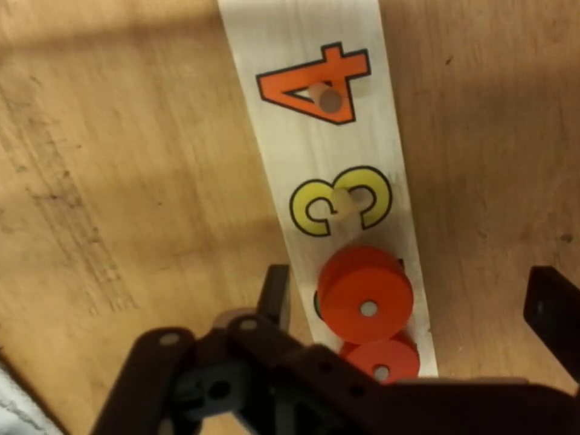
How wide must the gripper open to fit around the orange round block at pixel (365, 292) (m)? 0.035 metres.
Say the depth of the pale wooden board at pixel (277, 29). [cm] 15.5 centimetres.
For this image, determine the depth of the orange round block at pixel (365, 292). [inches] 6.7 inches.
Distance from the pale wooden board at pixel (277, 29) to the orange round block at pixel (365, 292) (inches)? 4.0 inches.
